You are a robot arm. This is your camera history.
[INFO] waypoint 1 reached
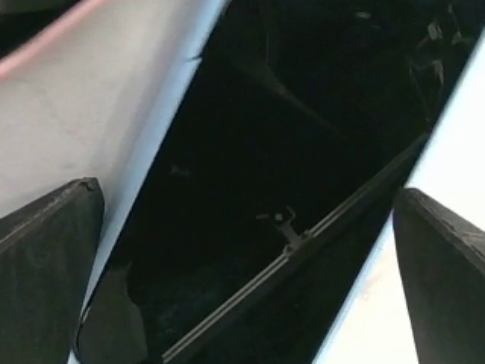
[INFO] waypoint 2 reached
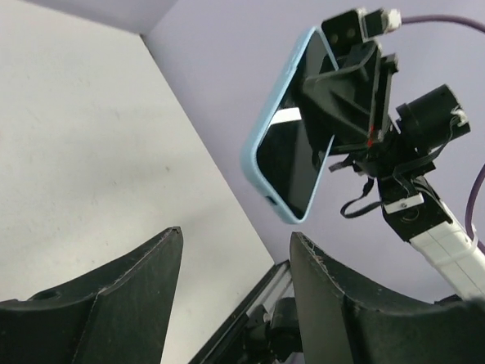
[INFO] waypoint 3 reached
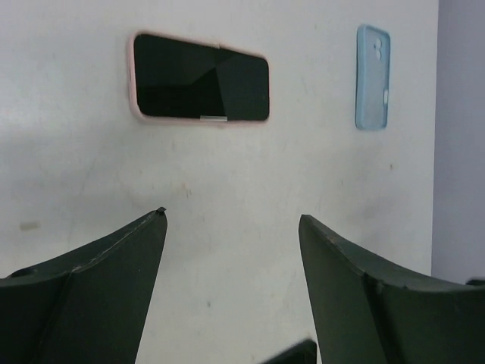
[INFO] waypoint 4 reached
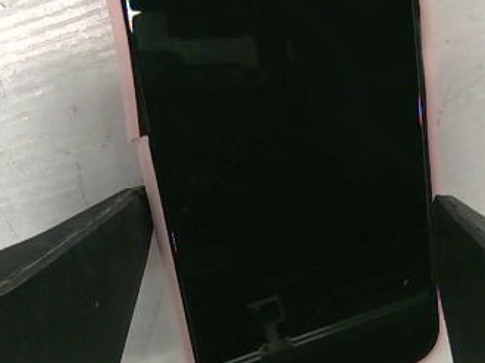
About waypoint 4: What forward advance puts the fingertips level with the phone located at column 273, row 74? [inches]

0.9 inches.

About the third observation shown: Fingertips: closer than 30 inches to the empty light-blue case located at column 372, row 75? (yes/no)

Yes.

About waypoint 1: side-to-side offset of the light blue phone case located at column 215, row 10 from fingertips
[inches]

0.3 inches left.

